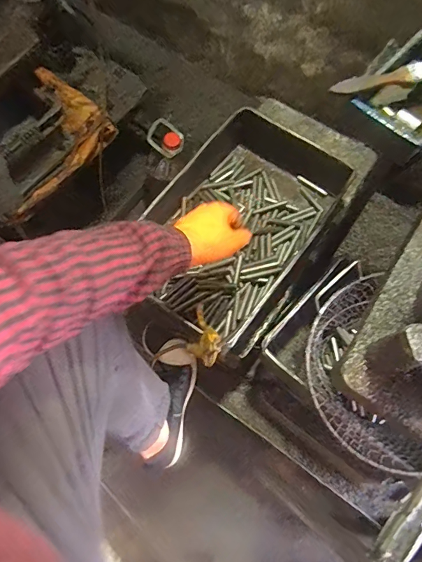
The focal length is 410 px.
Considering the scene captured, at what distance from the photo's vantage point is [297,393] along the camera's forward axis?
2.676 feet

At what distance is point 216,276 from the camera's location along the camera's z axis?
794 millimetres

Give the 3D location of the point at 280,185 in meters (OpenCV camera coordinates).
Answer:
(0.155, -0.214, 0.908)

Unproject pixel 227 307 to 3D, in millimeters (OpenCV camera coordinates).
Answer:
(32, 50, 764)

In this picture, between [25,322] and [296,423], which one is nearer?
[25,322]

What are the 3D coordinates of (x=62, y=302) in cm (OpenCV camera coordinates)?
(-14.4, 2.1, 39.5)

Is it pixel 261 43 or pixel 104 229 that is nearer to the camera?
pixel 104 229

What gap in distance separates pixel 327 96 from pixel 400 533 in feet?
4.894

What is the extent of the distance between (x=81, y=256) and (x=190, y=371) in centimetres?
52.5

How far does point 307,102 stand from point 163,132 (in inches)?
25.73

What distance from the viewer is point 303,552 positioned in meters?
1.177

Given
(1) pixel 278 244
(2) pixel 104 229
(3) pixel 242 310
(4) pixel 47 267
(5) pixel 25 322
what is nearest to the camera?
(5) pixel 25 322

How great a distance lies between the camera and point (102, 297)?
1.439 feet

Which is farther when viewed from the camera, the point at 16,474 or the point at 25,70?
the point at 25,70

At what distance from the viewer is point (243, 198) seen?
0.881 metres

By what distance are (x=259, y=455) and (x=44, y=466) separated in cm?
90.1

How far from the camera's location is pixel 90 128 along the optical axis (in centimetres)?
109.0

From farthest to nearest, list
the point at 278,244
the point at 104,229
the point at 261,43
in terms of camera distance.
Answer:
the point at 261,43, the point at 278,244, the point at 104,229

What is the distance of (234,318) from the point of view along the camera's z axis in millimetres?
751

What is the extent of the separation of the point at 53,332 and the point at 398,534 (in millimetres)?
351

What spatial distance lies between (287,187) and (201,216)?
0.402m

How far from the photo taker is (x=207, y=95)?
187.3 cm

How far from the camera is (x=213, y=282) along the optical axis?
78.6 cm
